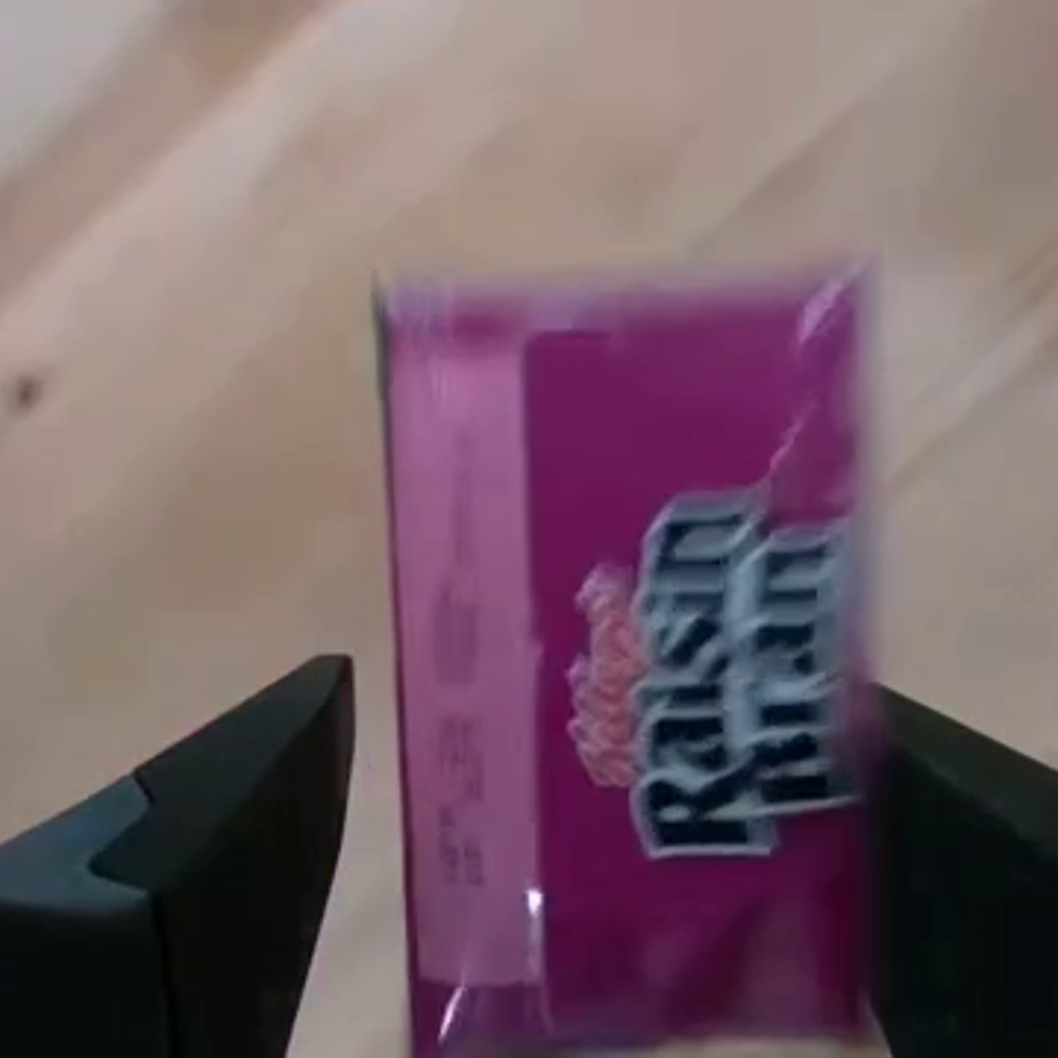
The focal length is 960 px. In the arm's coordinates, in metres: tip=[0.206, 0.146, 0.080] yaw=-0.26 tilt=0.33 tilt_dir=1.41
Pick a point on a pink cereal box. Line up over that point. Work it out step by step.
Pink cereal box: pixel (636, 700)
Spot straight below the gripper: (582, 702)
Offset right in the picture ≈ 0.003 m
Offset up in the picture ≈ 0.005 m
Picture right, in the arm's axes = (cos(yaw), sin(yaw)) = (cos(-0.26), sin(-0.26)) = (0.966, -0.257)
Picture up, in the arm's axes = (-sin(yaw), cos(yaw)) = (0.257, 0.966)
Move = offset right · picture right + offset up · picture up = 0.003 · (0.966, -0.257) + 0.005 · (0.257, 0.966) = (0.004, 0.004) m
New position = tip + move = (0.206, 0.146) + (0.004, 0.004) = (0.210, 0.150) m
Length of the move = √(0.004² + 0.004²) = 0.006 m
Lined up before moving (within 0.02 m)? 0.006 < 0.02, so yes
